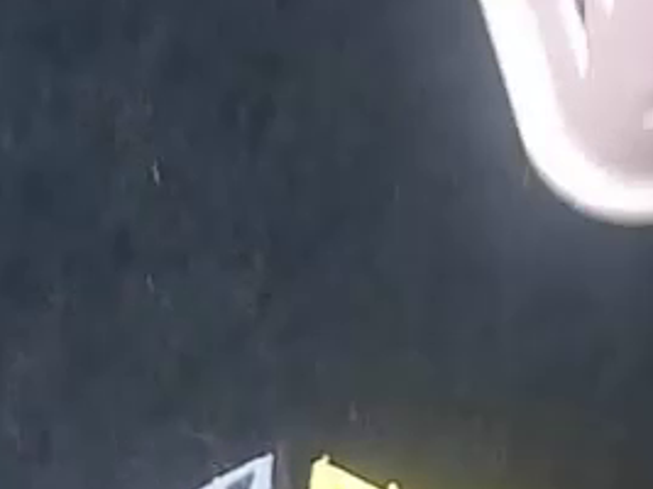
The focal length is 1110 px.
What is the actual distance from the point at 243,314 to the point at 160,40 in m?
0.056

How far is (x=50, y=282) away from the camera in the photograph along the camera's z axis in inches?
7.30

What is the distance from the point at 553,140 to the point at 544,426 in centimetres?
5.1

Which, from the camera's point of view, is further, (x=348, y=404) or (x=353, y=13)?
(x=353, y=13)

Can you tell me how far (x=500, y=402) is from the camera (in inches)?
6.95

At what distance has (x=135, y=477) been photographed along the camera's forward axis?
0.171 metres

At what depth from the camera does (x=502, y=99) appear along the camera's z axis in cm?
20.0

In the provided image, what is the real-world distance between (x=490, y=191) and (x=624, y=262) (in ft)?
0.086

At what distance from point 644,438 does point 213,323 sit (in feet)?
0.236

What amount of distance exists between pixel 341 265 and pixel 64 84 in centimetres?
6.0

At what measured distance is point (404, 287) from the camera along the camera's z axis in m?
0.185

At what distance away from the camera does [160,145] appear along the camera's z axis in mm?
196

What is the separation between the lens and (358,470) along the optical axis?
0.172 m

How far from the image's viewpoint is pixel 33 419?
17.5 centimetres

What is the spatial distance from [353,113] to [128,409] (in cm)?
6.5

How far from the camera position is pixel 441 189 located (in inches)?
7.58

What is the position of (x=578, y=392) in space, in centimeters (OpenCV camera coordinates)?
(4.1, 2.4, 17.7)

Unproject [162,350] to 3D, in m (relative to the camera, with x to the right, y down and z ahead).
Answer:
(-0.026, 0.017, 0.180)

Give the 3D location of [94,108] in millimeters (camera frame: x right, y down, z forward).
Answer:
(-40, -24, 200)
